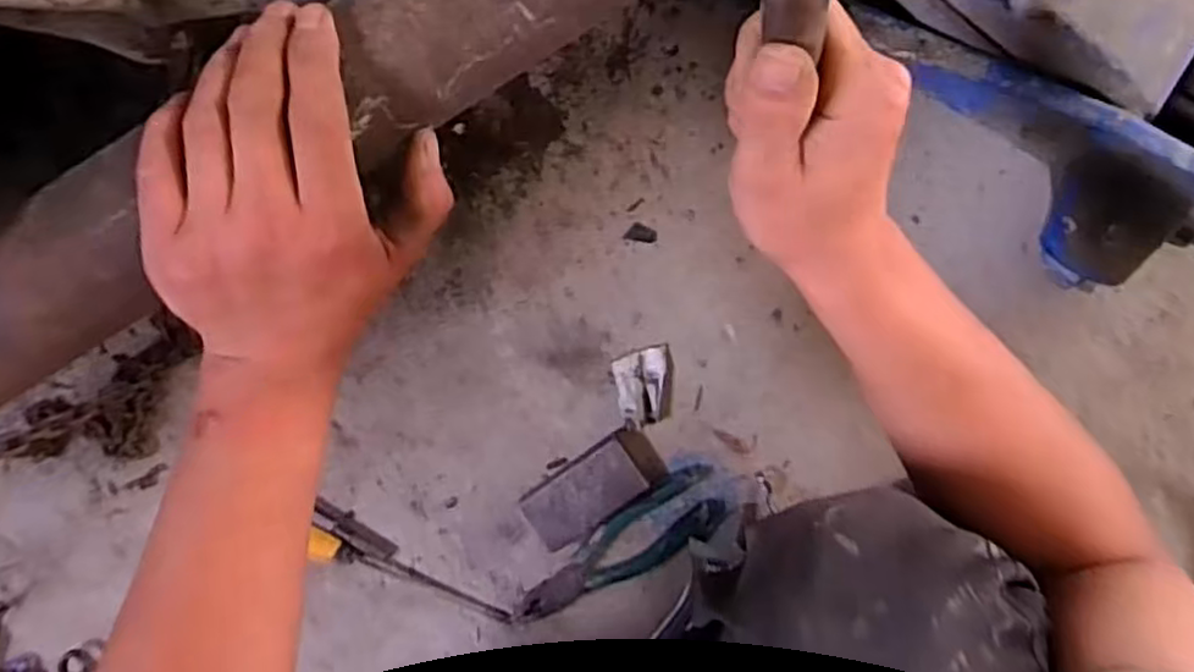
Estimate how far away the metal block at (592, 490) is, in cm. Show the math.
Opposite edges: (532, 529), (651, 442)
True size parallel to the image plane ≈ 12.8 cm
Apparent size = √((651 - 532)² + (529 - 442)²) = 147 px
Focal length ≈ 810 px
Distance = focal length · true size / apparent size = 810 · 12.8 / 147 = 70.5 cm
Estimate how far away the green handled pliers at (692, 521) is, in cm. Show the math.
Opposite edges: (525, 621), (727, 477)
True size parallel to the image plane ≈ 22.0 cm
Apparent size = √((727 - 525)² + (621 - 477)²) = 248 px
Distance = focal length · true size / apparent size = 810 · 22.0 / 248 = 71.9 cm
